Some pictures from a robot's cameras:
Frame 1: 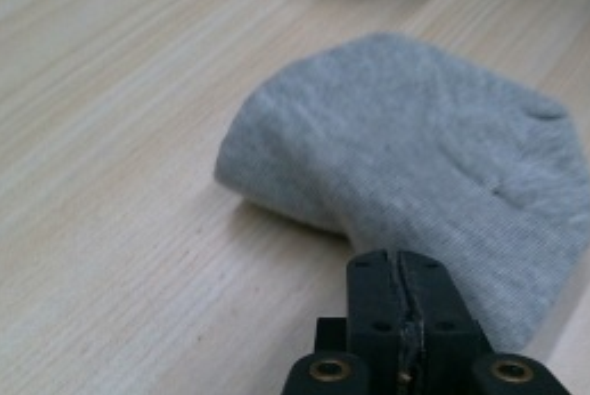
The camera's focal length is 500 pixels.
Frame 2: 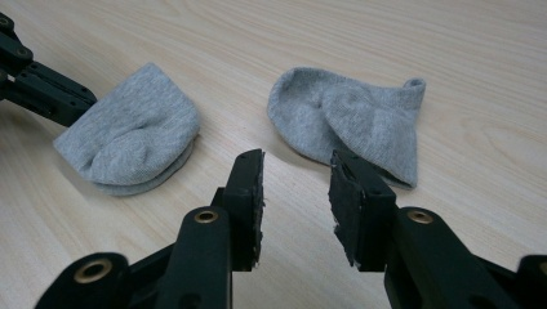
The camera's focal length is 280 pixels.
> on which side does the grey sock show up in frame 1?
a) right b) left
a) right
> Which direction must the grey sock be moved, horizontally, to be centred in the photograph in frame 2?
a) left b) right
b) right
